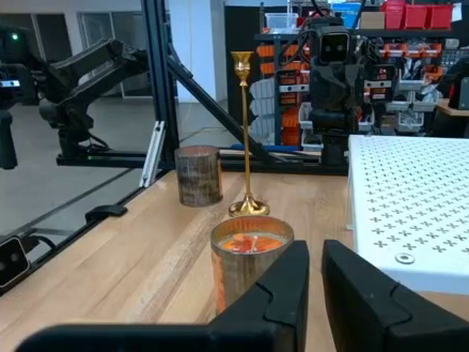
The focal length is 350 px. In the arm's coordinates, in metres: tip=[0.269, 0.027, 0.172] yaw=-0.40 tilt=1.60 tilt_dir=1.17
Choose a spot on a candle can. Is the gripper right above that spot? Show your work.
Candle can: pixel (251, 239)
Going straight down, the gripper lands: below the image
Error right in the image ≈ -0.037 m
Error up in the image ≈ 0.180 m
Image right, in the arm's axes = (cos(yaw), sin(yaw)) = (cos(-0.40), sin(-0.40)) = (0.921, -0.389)
Image up, in the arm's axes = (-sin(yaw), cos(yaw)) = (0.389, 0.921)
Move = error right × image right + error up × image up = -0.037 × (0.921, -0.389) + 0.180 × (0.389, 0.921) = (0.036, 0.180) m
Target = tip + move = (0.269, 0.027) + (0.036, 0.180) = (0.305, 0.207) m
Length of the move = √(0.036² + 0.180²) = 0.184 m
Lined up (within 0.02 m)? 0.184 ≥ 0.02, so no
